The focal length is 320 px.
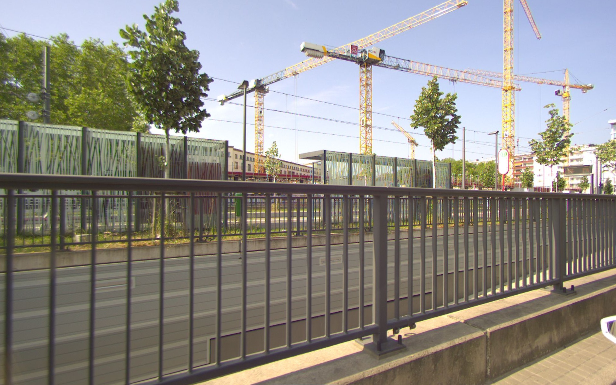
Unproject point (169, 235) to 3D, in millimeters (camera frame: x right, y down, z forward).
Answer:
(-3012, 824, 6757)

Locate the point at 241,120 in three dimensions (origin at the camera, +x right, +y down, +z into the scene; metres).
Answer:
(-2.23, -2.29, 10.16)

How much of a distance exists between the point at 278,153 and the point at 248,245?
18875 mm

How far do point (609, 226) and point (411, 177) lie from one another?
1010 centimetres

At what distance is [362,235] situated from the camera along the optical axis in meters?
9.22

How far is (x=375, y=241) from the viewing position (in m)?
9.42

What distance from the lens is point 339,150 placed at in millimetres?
12101

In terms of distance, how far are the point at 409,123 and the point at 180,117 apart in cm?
880

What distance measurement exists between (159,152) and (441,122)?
34.0 feet

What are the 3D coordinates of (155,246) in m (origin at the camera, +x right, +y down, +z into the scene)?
(-3.16, 1.01, 6.45)

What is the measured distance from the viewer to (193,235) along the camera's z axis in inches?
279

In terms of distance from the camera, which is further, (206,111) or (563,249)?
(206,111)

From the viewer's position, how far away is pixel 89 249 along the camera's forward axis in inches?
231

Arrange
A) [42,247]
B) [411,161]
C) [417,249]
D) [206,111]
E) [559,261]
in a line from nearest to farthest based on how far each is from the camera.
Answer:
1. [559,261]
2. [42,247]
3. [206,111]
4. [417,249]
5. [411,161]

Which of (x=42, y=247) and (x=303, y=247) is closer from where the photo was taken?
(x=42, y=247)

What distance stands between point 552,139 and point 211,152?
19.0 metres

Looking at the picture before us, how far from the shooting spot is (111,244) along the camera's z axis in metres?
6.19

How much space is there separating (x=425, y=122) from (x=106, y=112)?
31.0m

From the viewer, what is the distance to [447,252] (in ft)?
36.5

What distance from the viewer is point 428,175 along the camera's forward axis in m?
14.7

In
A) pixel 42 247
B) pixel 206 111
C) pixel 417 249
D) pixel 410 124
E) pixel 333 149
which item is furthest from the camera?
pixel 410 124

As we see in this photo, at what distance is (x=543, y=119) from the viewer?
1754 cm

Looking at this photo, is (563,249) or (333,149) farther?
(333,149)
